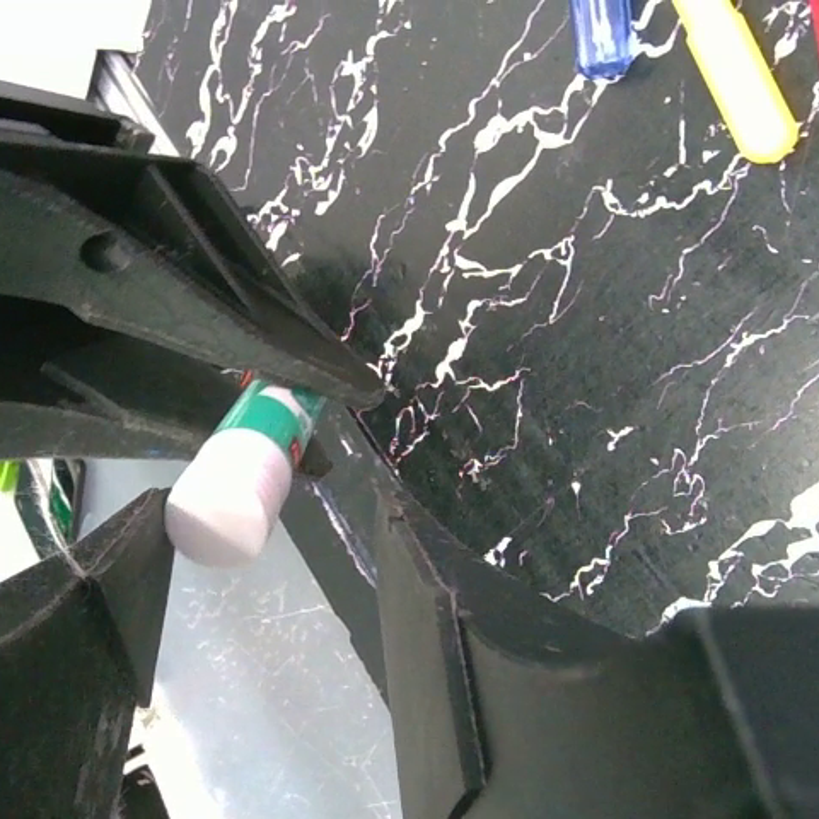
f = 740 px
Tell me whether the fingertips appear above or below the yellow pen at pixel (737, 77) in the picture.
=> below
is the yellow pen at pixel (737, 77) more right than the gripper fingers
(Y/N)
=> Y
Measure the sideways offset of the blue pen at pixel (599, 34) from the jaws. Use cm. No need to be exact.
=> 13 centimeters right
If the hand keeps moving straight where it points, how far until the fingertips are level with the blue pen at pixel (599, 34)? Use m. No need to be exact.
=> 0.23 meters
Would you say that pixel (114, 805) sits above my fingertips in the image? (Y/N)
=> N
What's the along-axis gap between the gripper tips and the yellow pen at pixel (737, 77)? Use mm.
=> 179 millimeters
